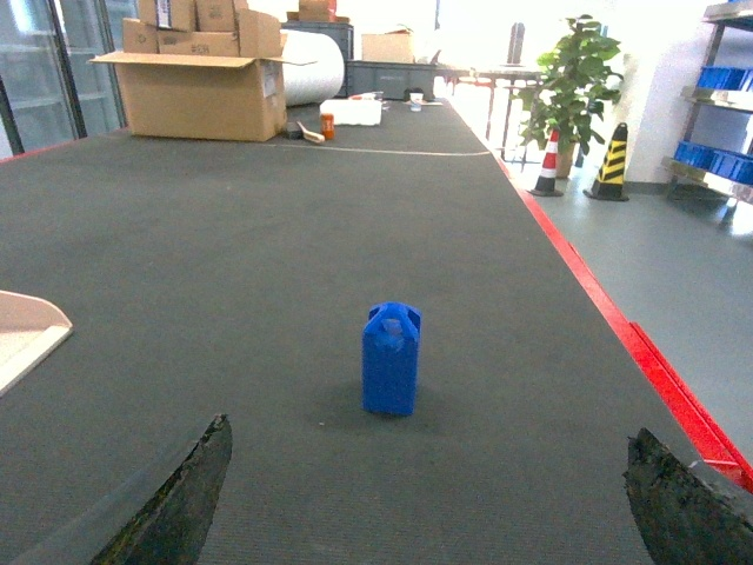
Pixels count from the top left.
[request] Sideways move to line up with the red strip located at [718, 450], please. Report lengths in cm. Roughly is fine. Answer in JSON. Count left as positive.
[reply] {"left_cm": -22}
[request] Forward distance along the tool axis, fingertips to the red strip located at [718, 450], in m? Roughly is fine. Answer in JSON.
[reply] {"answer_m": 0.15}
